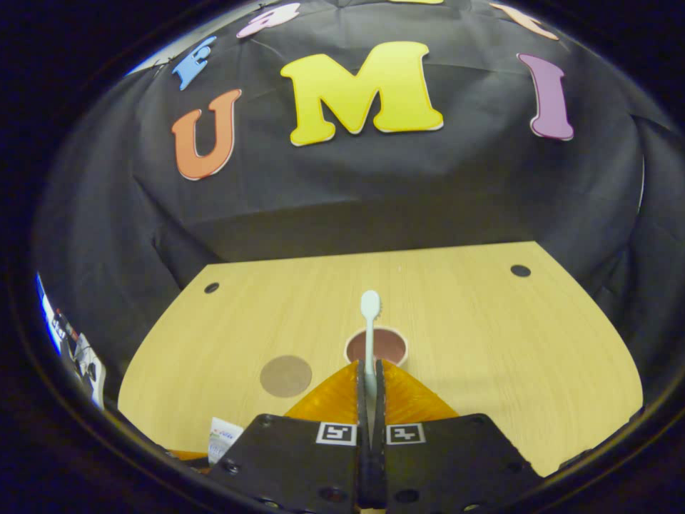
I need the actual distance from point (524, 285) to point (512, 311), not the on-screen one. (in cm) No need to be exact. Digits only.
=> 10
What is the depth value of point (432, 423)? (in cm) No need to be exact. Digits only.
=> 6
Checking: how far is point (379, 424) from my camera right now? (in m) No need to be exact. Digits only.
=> 0.07
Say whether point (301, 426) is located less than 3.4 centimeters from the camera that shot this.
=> no
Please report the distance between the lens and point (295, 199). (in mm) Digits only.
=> 568
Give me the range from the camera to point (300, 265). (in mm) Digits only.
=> 631
